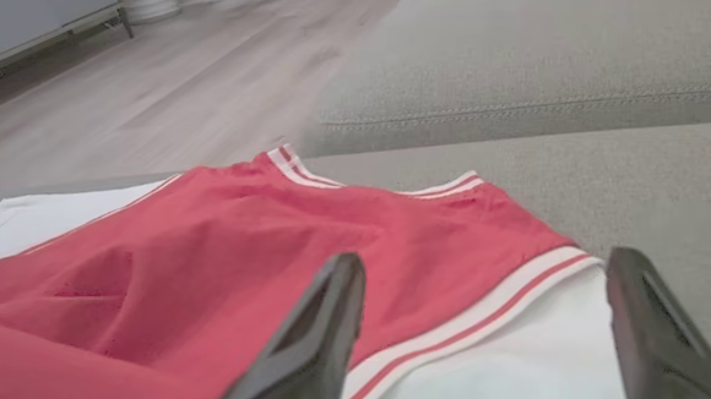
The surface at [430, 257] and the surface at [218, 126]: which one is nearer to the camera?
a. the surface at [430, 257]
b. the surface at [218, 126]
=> a. the surface at [430, 257]
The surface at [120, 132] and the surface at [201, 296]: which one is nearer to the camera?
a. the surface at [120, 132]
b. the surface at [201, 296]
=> b. the surface at [201, 296]
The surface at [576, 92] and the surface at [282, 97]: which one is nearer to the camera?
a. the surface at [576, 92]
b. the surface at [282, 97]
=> a. the surface at [576, 92]
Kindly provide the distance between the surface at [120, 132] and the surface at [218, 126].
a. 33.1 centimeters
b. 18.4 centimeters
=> a. 33.1 centimeters
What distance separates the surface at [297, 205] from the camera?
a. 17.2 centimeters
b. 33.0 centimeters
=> b. 33.0 centimeters
